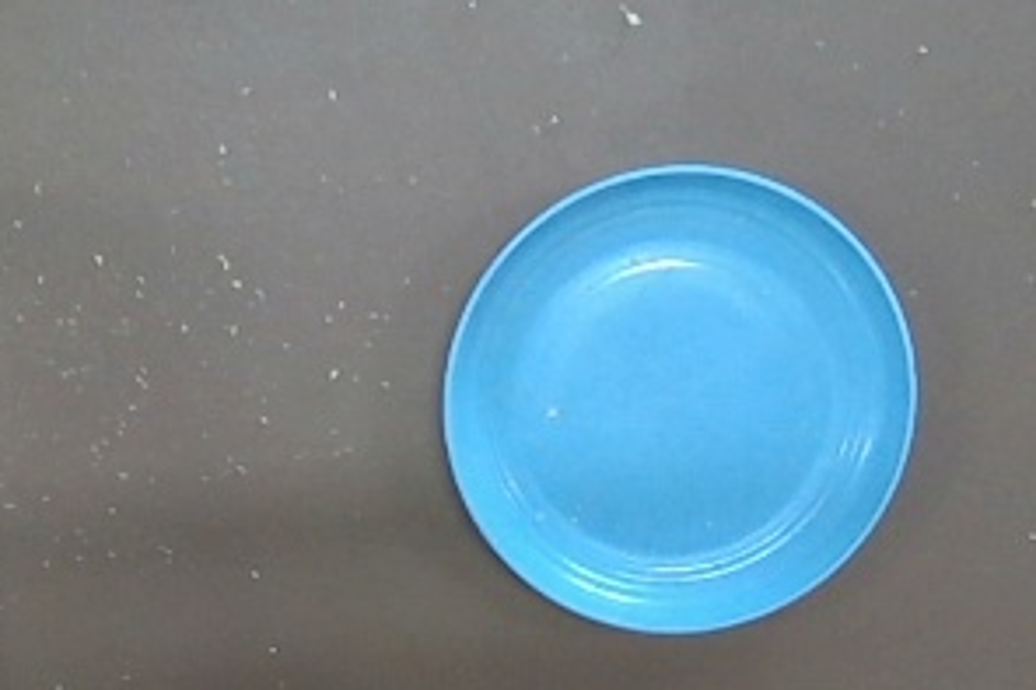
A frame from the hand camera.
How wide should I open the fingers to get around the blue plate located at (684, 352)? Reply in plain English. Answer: Side to side, the width of the blue plate located at (684, 352) is about 19.8 cm.
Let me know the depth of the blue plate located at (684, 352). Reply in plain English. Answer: The blue plate located at (684, 352) appears at a camera distance of 58.1 cm.
